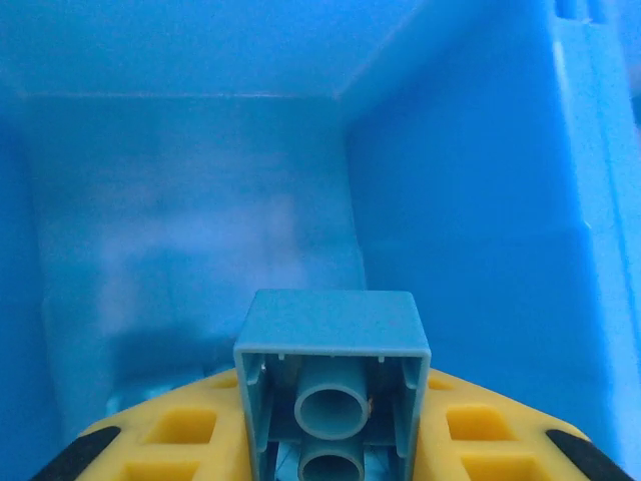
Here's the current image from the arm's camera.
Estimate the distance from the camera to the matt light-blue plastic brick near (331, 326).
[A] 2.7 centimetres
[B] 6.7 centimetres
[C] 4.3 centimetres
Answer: B
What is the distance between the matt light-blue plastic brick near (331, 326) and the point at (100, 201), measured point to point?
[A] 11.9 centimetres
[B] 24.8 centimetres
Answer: A
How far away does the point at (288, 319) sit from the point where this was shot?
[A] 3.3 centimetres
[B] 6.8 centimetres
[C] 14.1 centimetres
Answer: B
